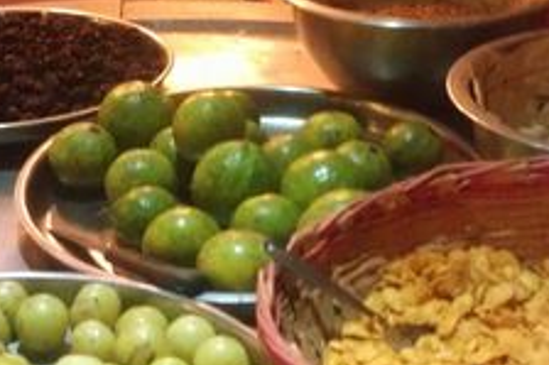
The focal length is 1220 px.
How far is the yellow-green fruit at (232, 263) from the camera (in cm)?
101.5
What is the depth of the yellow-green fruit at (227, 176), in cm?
112.0
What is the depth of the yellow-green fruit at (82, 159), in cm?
119.8
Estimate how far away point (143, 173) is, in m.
1.154
